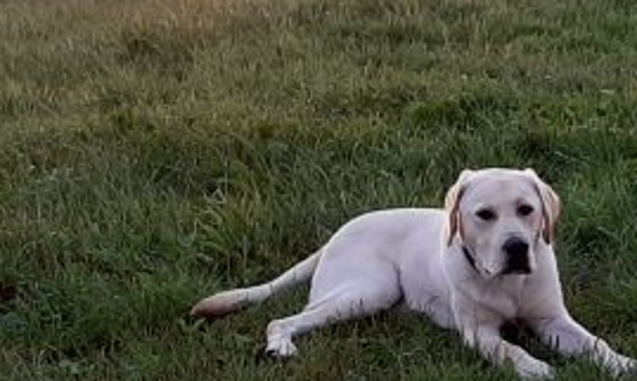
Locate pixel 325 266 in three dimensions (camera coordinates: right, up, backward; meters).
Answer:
(0.02, -0.26, -5.43)

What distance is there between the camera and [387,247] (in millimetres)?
5478

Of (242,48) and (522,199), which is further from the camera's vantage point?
(242,48)

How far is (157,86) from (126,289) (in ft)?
9.46

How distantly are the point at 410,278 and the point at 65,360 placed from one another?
1191 millimetres

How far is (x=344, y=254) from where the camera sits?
213 inches

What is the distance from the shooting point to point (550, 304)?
5.01 m

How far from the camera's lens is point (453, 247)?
5091 millimetres

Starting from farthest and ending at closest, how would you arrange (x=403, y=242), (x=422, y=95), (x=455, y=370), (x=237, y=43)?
(x=237, y=43)
(x=422, y=95)
(x=403, y=242)
(x=455, y=370)

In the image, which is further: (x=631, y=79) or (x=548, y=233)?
(x=631, y=79)

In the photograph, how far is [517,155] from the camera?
6.83 metres

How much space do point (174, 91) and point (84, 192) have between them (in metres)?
1.68

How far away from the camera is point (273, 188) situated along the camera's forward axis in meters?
6.57

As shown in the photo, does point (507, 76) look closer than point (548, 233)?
No

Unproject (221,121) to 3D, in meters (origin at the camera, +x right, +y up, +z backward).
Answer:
(-0.44, 0.31, -7.27)

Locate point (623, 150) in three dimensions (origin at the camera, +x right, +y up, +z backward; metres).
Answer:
(1.34, 0.18, -6.77)

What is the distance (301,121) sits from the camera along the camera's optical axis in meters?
7.27

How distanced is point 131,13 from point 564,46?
306 cm

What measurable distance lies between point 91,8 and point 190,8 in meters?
1.05

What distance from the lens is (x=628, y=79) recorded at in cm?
795

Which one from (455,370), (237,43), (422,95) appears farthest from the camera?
(237,43)

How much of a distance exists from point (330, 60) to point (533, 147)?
2.01 m

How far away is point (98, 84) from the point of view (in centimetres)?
845
